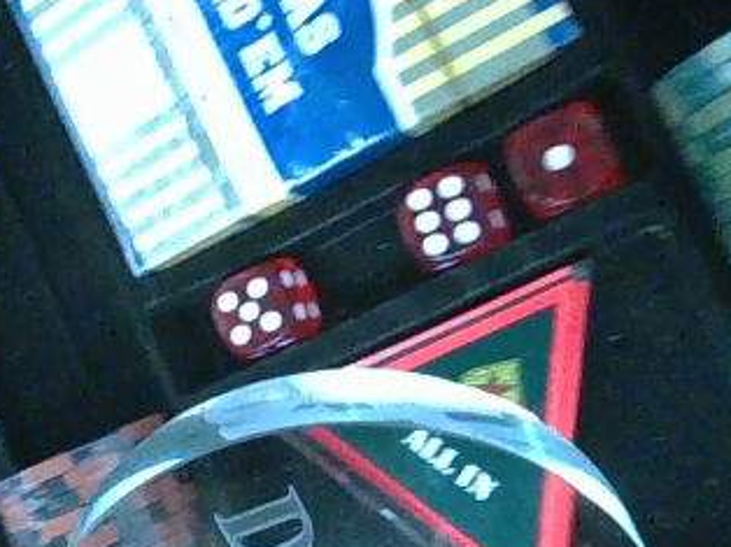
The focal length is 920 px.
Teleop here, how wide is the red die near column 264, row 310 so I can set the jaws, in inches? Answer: It measures about 0.8 in.
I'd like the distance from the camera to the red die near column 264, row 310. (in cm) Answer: Around 17.4 cm.
